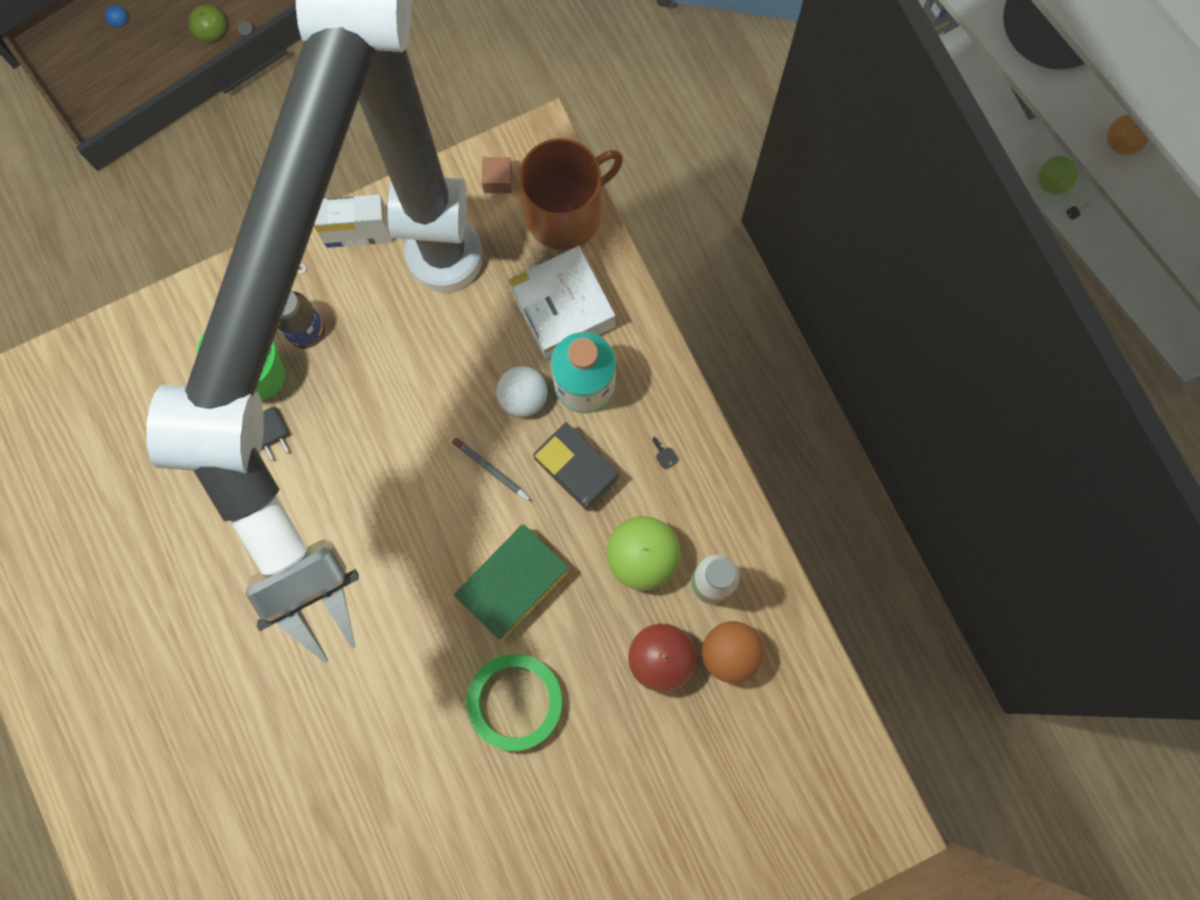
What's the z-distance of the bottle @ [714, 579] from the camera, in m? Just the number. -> 1.38
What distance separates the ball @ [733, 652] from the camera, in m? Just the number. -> 1.43
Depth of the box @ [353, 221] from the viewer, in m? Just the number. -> 1.50
